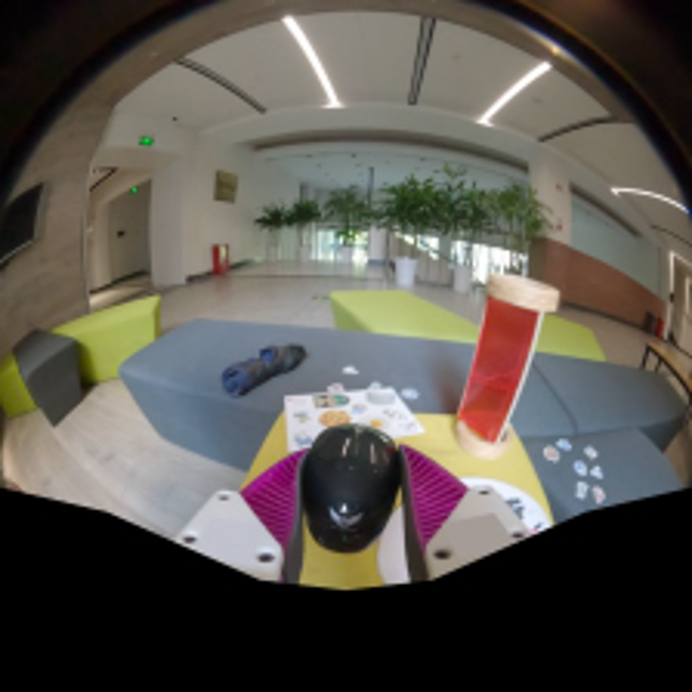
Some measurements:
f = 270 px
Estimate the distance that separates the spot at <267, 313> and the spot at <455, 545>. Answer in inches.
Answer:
Best guess: 105.2 inches.
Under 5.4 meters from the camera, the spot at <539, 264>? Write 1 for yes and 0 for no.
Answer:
1
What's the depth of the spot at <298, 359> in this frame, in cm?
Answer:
Looks like 67.6 centimeters.
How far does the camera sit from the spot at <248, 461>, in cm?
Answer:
Somewhere near 70.2 centimeters.
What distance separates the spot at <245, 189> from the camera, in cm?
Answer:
The depth is 507.0 centimeters.
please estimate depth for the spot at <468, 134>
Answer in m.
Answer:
About 3.314 meters from the camera.
